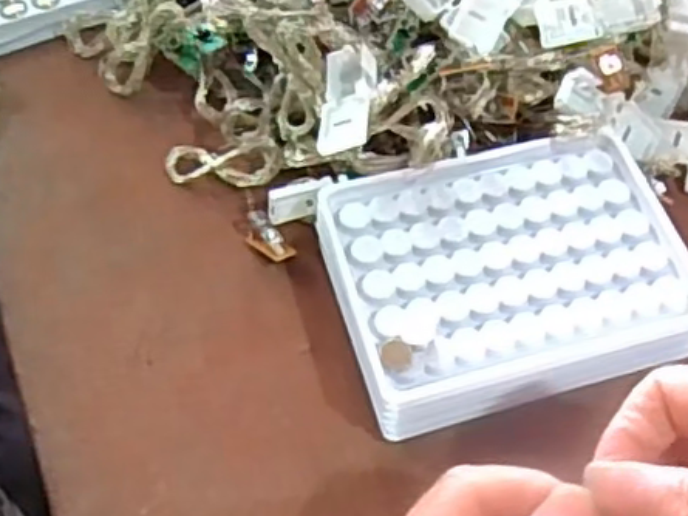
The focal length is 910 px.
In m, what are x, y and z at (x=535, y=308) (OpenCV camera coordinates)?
(0.071, 0.018, 0.336)

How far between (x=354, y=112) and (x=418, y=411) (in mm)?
118

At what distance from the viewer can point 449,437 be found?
342mm

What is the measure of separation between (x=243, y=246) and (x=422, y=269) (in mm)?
83

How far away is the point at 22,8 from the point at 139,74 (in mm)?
78

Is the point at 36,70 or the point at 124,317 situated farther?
the point at 36,70

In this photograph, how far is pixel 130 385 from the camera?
35.0cm

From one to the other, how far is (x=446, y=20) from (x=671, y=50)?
0.431 feet

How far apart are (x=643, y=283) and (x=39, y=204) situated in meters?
0.251

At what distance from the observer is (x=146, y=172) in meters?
0.406

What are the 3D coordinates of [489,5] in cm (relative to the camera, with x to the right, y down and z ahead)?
(6.3, -11.0, 39.0)

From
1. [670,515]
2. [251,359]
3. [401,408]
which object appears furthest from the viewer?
[251,359]

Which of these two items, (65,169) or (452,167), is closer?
(452,167)

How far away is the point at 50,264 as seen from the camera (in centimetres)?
37.6

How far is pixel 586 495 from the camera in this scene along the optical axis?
0.260m

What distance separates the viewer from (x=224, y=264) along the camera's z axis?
0.378m

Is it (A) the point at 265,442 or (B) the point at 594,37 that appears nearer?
(A) the point at 265,442

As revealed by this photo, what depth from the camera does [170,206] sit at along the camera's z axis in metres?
0.394

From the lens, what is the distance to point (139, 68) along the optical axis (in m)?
0.421

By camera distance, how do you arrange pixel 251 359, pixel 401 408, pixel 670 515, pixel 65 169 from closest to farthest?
pixel 670 515 < pixel 401 408 < pixel 251 359 < pixel 65 169

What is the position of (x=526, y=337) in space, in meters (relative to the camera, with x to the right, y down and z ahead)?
(0.066, 0.029, 0.330)

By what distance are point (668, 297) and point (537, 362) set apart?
0.190 ft

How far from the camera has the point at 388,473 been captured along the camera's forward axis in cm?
33.5
